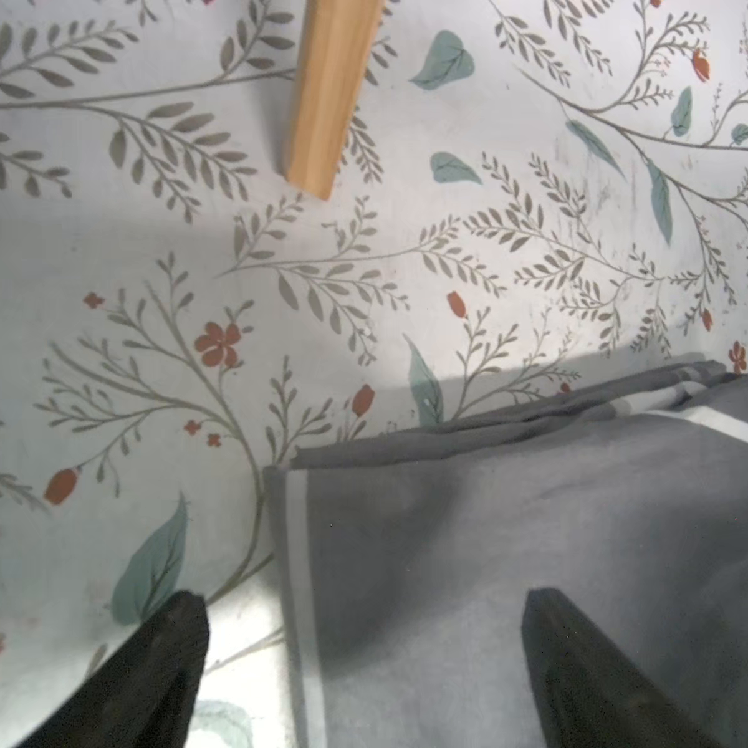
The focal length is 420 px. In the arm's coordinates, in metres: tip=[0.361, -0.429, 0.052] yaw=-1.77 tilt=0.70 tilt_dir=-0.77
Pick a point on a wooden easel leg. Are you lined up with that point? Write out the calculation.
Wooden easel leg: at (331, 96)
Where the gripper would land if lowered vertically: (319, 569)
Offset right in the picture: about -0.007 m (measured in the arm's xy plane; from this camera angle, the point appears right of the landing spot)
Offset up in the picture: about 0.116 m
Picture right, in the arm's axes = (cos(yaw), sin(yaw)) = (cos(-1.77), sin(-1.77)) = (-0.198, -0.980)
Picture up, in the arm's axes = (-sin(yaw), cos(yaw)) = (0.980, -0.198)
Move = offset right * picture right + offset up * picture up = -0.007 * (-0.198, -0.980) + 0.116 * (0.980, -0.198) = (0.115, -0.016) m
New position = tip + move = (0.361, -0.429) + (0.115, -0.016) = (0.476, -0.445) m
Distance to move = sqrt(0.115^2 + (-0.016)^2) = 0.116 m
Lined up (within 0.02 m)? 0.116 >= 0.02, so no
